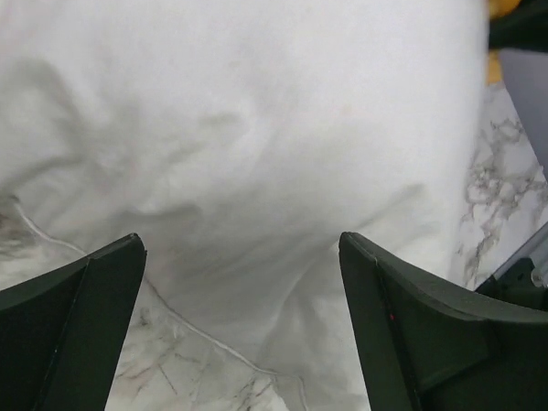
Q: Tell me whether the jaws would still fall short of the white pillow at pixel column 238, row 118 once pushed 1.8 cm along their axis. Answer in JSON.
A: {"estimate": true}
